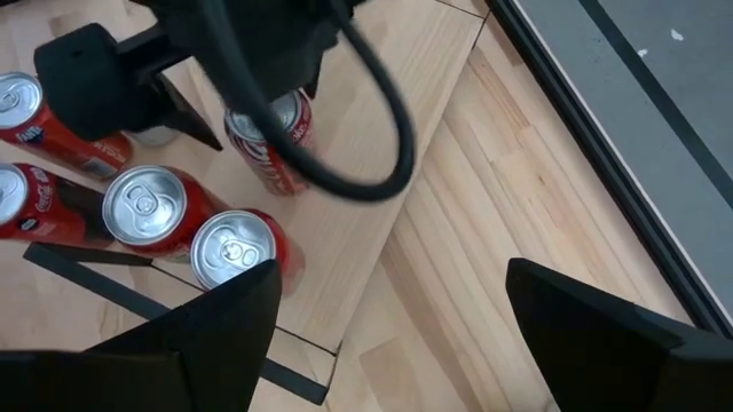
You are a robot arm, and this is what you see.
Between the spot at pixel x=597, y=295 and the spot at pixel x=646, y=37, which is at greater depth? the spot at pixel x=646, y=37
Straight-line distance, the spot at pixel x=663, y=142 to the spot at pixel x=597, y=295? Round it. 169 centimeters
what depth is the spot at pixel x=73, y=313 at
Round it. 39 centimeters
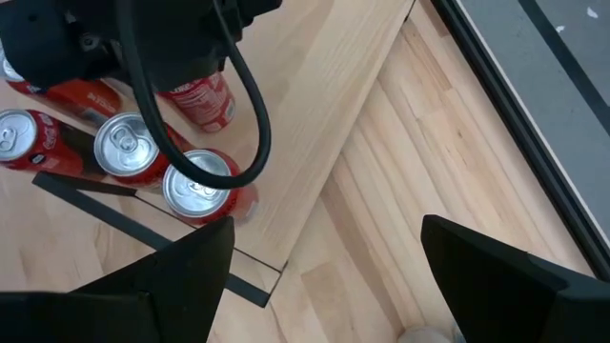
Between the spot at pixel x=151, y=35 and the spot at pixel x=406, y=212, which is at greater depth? the spot at pixel x=406, y=212
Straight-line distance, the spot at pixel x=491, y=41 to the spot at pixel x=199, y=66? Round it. 158 centimeters
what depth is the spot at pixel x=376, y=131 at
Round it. 43 centimeters
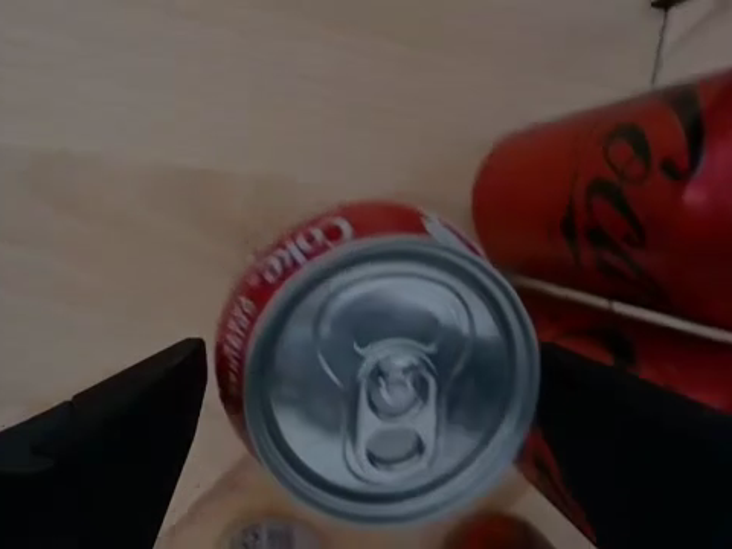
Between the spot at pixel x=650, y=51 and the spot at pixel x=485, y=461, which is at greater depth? the spot at pixel x=650, y=51
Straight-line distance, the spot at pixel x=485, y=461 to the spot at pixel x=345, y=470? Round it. 3 centimeters
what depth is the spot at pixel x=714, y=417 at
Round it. 7 centimeters
